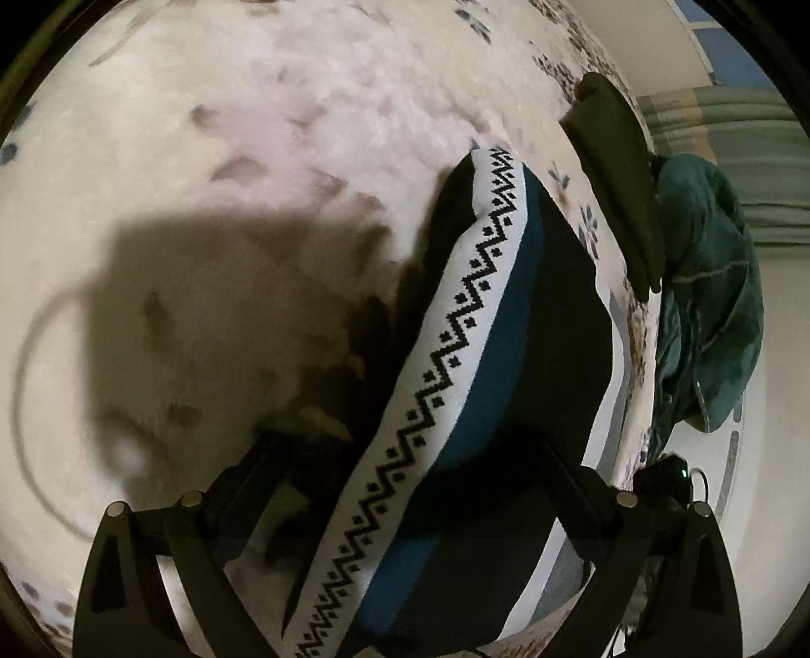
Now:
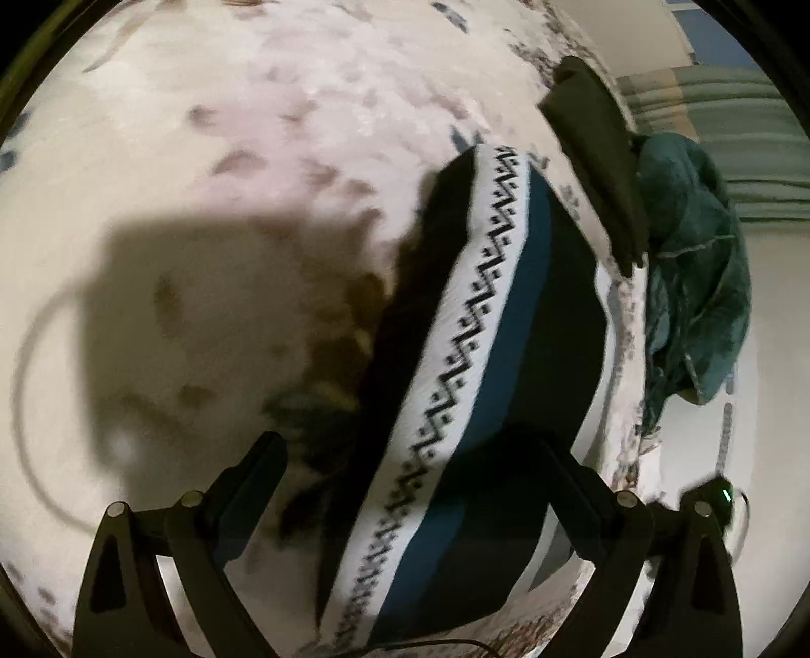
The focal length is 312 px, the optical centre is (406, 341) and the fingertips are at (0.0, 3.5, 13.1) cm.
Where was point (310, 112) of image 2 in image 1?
[319, 118]
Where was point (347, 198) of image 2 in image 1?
[352, 213]
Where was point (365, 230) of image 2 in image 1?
[370, 248]
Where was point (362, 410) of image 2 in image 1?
[352, 437]
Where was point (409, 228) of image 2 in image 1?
[416, 248]
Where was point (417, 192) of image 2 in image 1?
[426, 209]
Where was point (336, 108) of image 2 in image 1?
[348, 114]
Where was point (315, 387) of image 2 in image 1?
[304, 413]
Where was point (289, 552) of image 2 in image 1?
[272, 576]
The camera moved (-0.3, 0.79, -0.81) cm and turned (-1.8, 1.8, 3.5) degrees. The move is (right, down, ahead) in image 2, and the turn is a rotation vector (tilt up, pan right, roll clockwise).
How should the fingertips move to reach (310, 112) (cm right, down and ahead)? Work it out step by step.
In image 1: (319, 118)
Lens distortion: too large to triangulate
Estimated depth ≈ 11.2 cm
Right of the camera ≈ -4.5 cm
Down from the camera ≈ -10.8 cm
From the fingertips = (right, down, depth) - fingertips = (-4.5, -10.8, 11.2) - (0.0, 3.5, 13.1) = (-4.5, -14.3, -1.9) cm
Between the fingers? no
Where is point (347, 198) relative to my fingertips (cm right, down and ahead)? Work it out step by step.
In image 1: (352, 213)
Lens distortion: too large to triangulate
Estimated depth ≈ 12.7 cm
Right of the camera ≈ -2.7 cm
Down from the camera ≈ -6.4 cm
From the fingertips = (right, down, depth) - fingertips = (-2.7, -6.4, 12.7) - (0.0, 3.5, 13.1) = (-2.7, -9.9, -0.4) cm
Between the fingers? no
